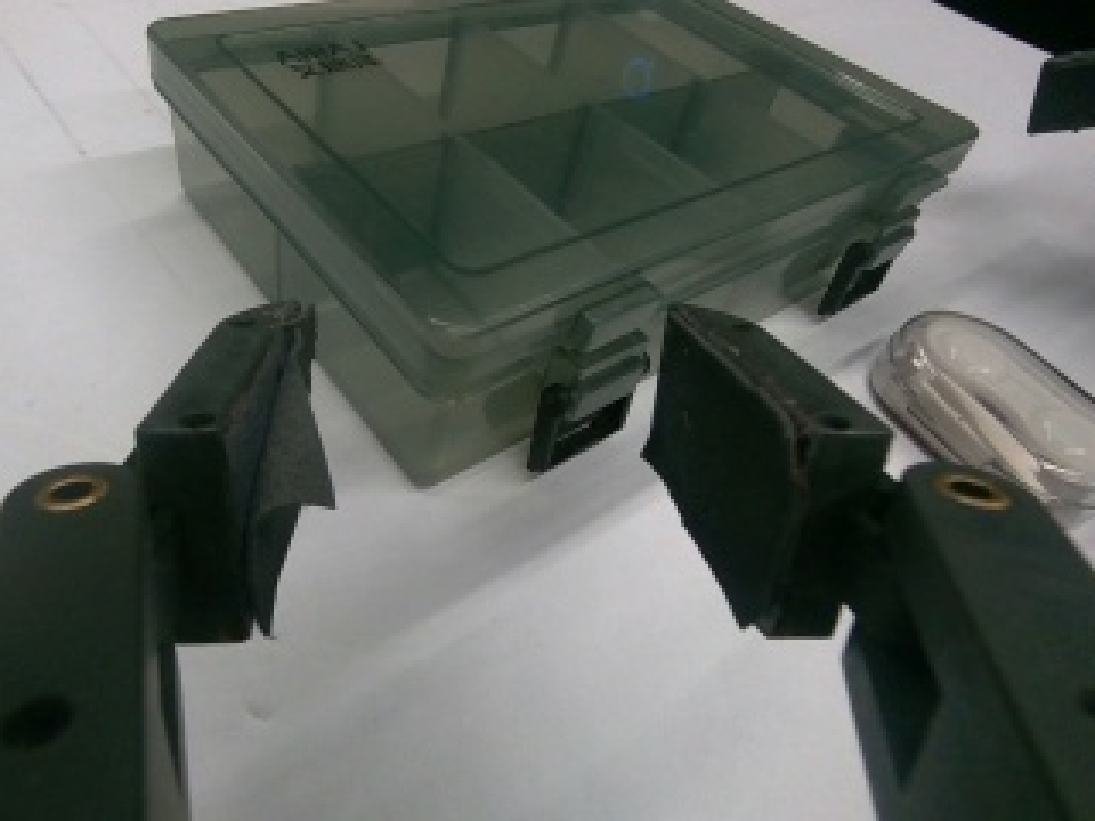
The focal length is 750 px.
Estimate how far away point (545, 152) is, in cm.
18.8
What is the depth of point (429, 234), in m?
0.146
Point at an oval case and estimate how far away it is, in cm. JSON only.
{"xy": [1007, 408], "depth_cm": 18.7}
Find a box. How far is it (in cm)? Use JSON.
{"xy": [542, 155], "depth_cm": 18.6}
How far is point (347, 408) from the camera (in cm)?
17.6
